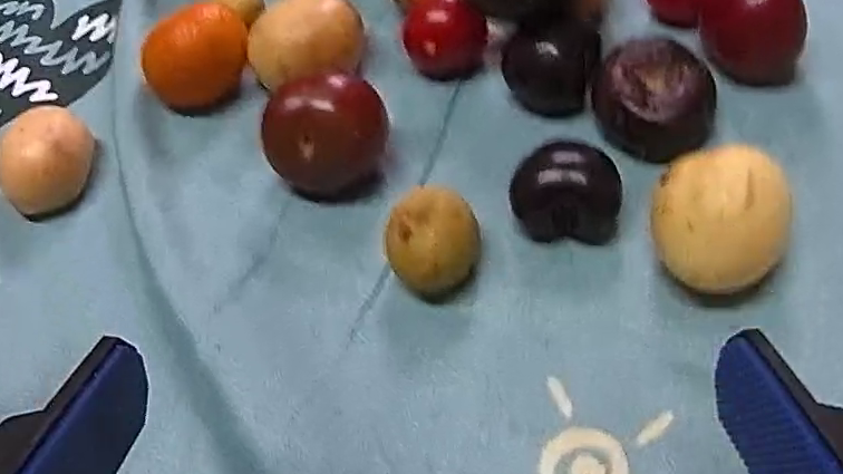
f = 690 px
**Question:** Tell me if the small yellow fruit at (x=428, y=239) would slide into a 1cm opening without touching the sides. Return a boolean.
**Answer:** false

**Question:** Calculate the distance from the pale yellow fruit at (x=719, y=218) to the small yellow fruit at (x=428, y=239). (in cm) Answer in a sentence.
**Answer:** Between the pale yellow fruit at (x=719, y=218) and the small yellow fruit at (x=428, y=239), the distance is 7cm.

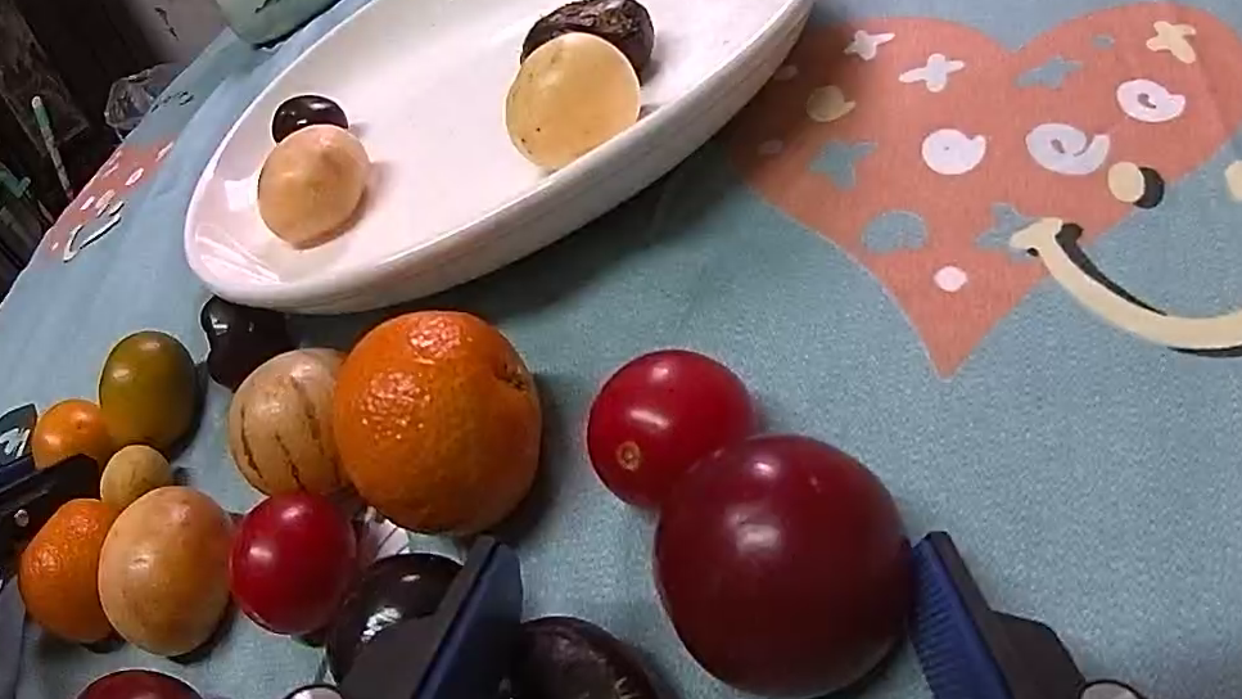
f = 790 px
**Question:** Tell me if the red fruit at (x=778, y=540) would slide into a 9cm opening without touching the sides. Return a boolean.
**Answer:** true

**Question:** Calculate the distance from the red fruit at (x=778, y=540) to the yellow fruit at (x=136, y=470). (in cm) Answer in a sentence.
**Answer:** Between the red fruit at (x=778, y=540) and the yellow fruit at (x=136, y=470), the distance is 21cm.

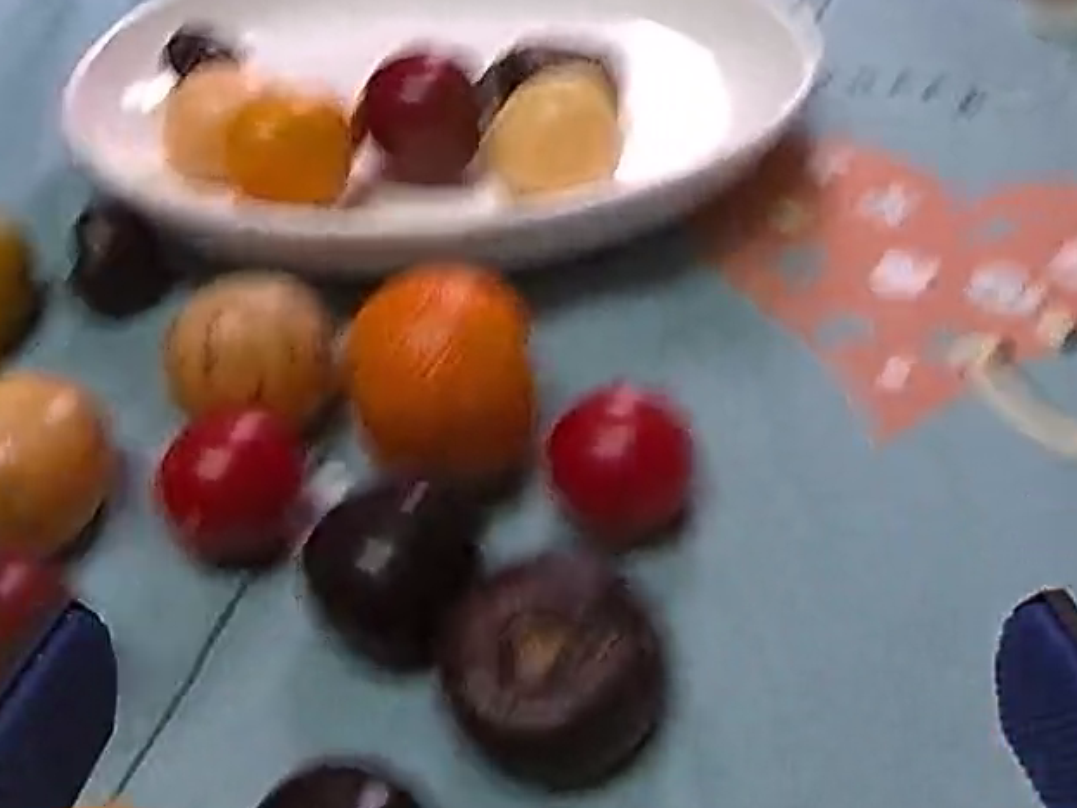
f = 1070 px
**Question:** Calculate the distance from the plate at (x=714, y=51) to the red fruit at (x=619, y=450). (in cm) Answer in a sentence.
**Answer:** Between the plate at (x=714, y=51) and the red fruit at (x=619, y=450), the distance is 22cm.

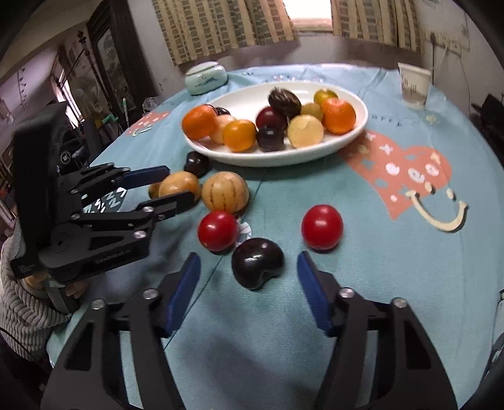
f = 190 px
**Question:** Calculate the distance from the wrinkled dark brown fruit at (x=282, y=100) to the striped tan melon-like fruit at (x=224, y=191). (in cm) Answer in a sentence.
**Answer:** Between the wrinkled dark brown fruit at (x=282, y=100) and the striped tan melon-like fruit at (x=224, y=191), the distance is 12cm.

